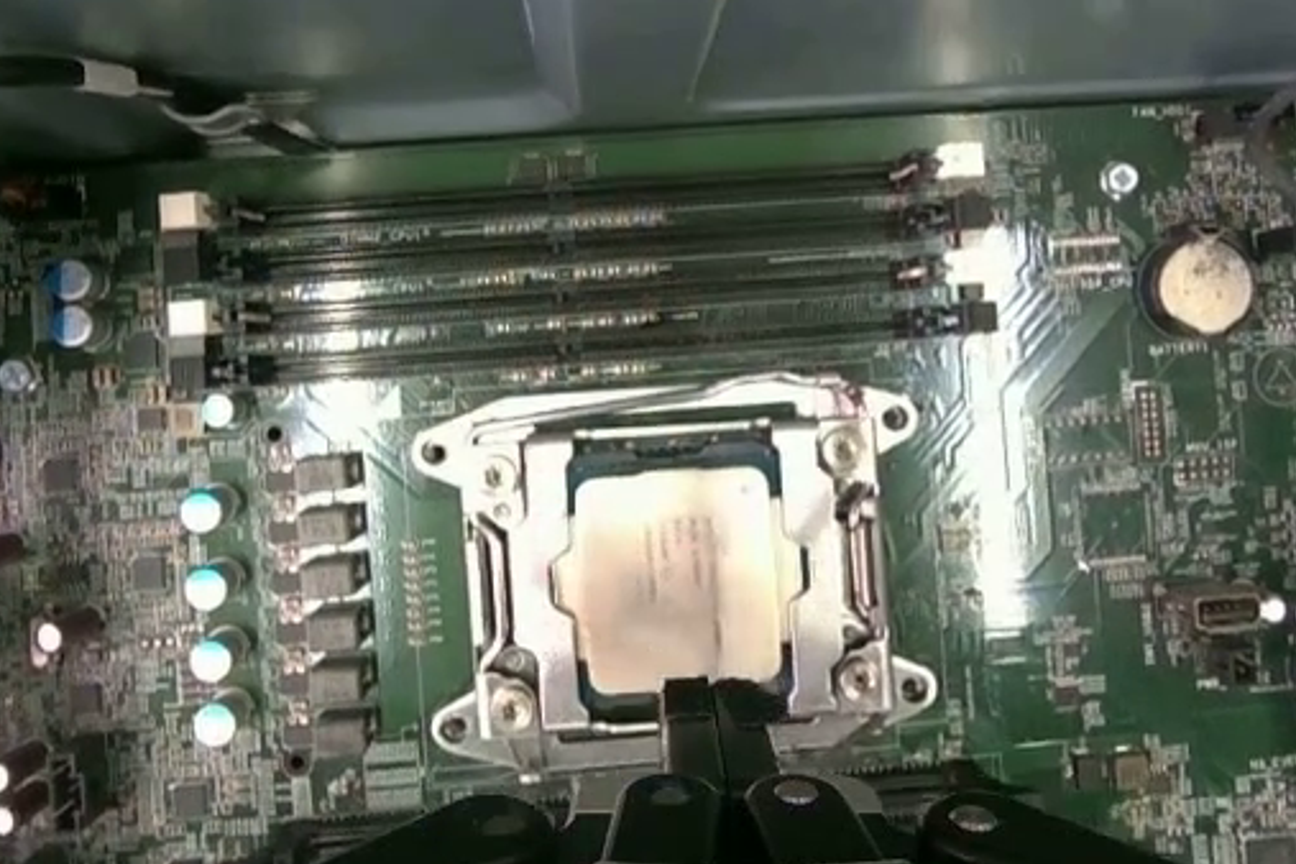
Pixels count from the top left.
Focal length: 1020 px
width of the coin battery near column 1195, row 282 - 0.9 inches
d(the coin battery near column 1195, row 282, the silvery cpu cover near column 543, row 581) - 5.7 inches
